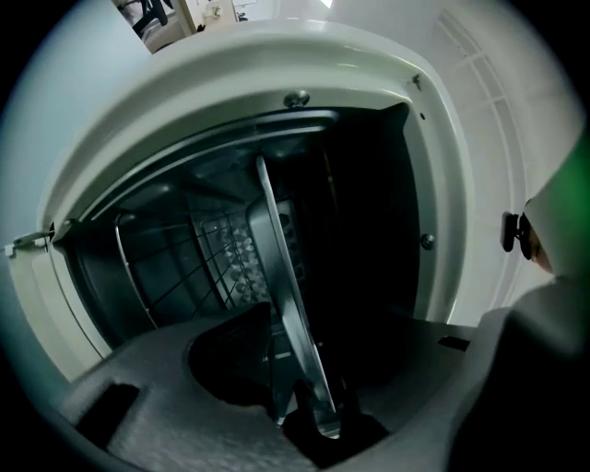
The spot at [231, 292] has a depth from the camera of 28.3 cm.
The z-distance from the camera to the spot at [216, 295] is 25.4 cm.
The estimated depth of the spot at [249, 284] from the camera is 28.8 cm.
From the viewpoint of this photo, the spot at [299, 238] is 27.4 cm away.
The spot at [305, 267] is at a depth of 28.7 cm.
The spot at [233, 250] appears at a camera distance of 27.1 cm.
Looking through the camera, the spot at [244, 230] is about 26.9 cm away.
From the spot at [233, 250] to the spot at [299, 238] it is 13.6 cm.
